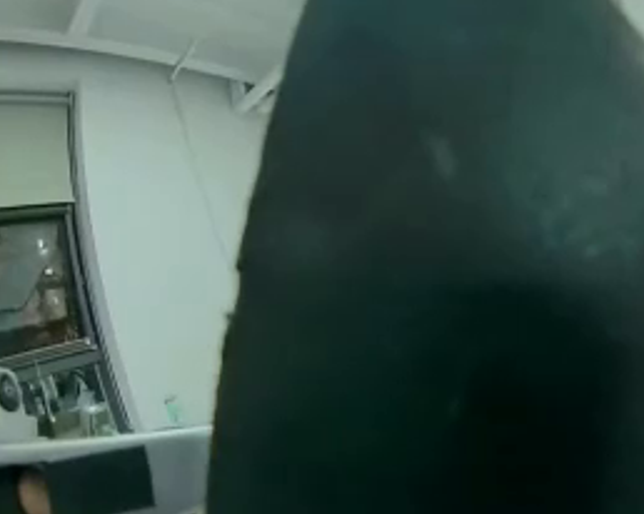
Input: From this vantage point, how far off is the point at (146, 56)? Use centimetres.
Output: 224.9 cm.
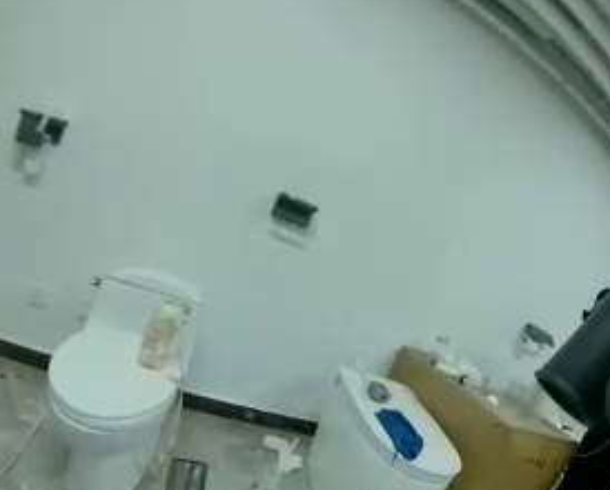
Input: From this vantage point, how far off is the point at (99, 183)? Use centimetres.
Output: 130.4 cm.
